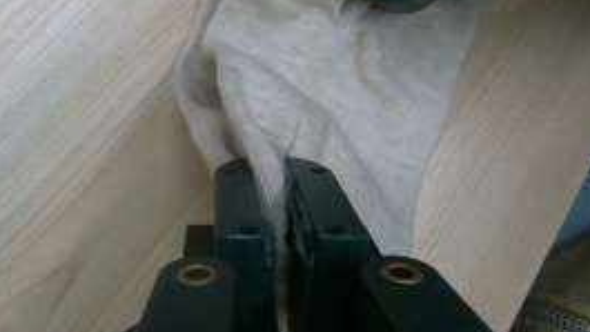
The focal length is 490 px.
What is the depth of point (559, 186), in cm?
17.7
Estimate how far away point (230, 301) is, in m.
0.071
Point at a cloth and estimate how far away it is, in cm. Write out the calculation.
Pixel: (317, 76)
Edges: (182, 48), (440, 125)
Size in pixels = sqrt((440 - 182)**2 + (125 - 48)**2) = 269 px
Physical size ~ 9.1 cm
Depth = focal length * physical size / size in pixels = 490 * 9.1 / 269 = 16.6 cm
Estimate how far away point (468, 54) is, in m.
0.177
